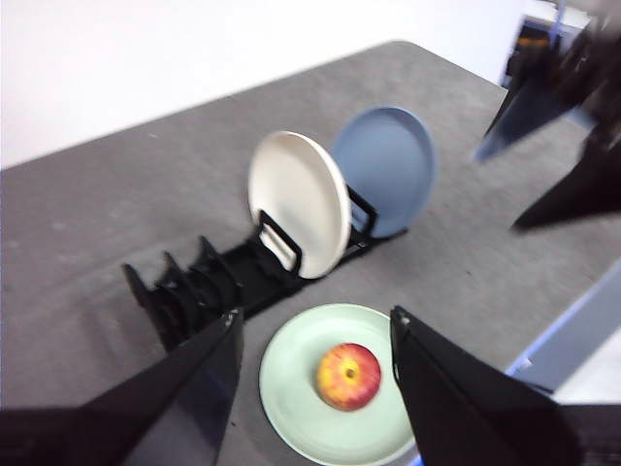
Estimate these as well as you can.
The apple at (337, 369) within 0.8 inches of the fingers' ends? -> no
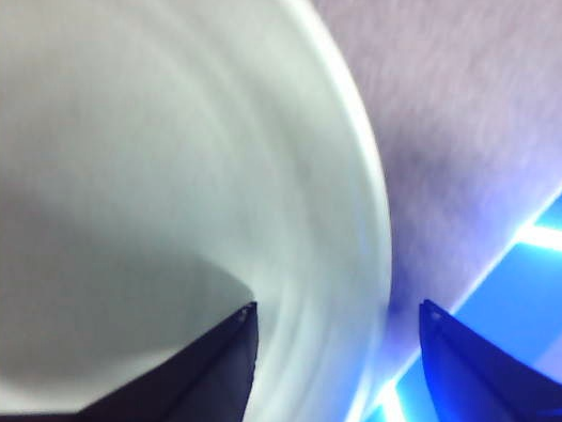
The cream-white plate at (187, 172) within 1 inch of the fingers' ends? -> no
